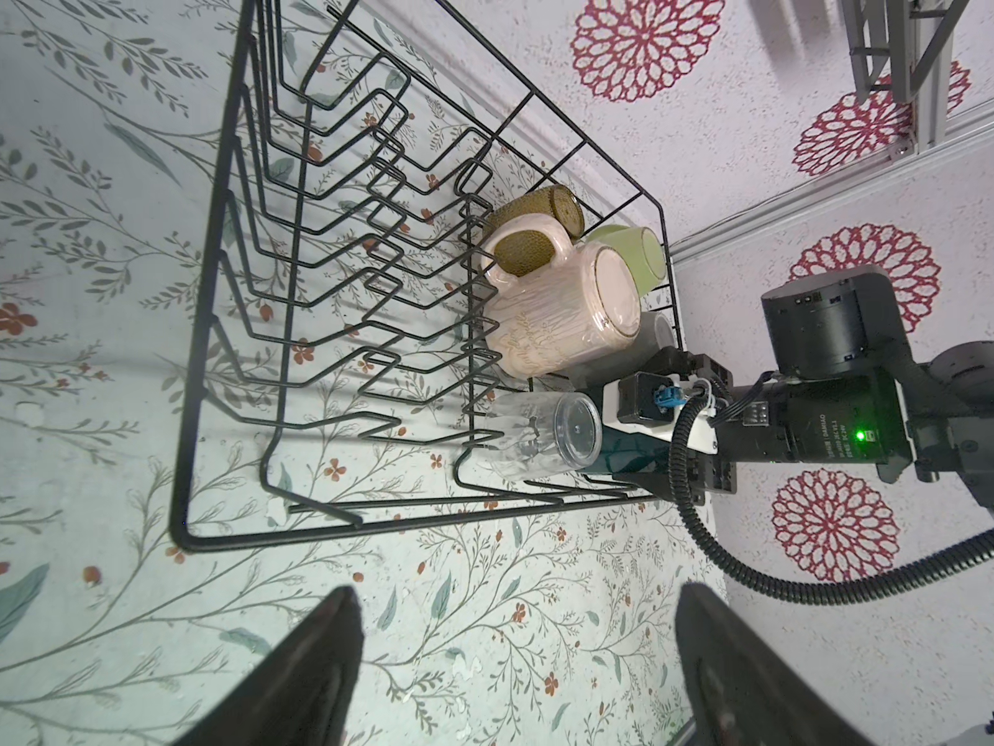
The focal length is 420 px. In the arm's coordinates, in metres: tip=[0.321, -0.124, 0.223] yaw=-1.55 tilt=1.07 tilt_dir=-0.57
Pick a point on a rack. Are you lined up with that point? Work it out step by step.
Rack: pixel (343, 296)
Spot straight below the gripper: (243, 566)
Gap right in the picture: about 0.033 m
Gap up in the picture: about 0.175 m
Picture right, in the arm's axes = (cos(yaw), sin(yaw)) = (cos(-1.55), sin(-1.55)) = (0.021, -1.000)
Picture up, in the arm's axes = (-sin(yaw), cos(yaw)) = (1.000, 0.021)
Move = gap right * picture right + gap up * picture up = 0.033 * (0.021, -1.000) + 0.175 * (1.000, 0.021) = (0.176, -0.029) m
New position = tip + move = (0.321, -0.124) + (0.176, -0.029) = (0.497, -0.153) m
Distance to move = sqrt(0.176^2 + (-0.029)^2) = 0.178 m
Lined up (within 0.02 m)? 0.178 >= 0.02, so no
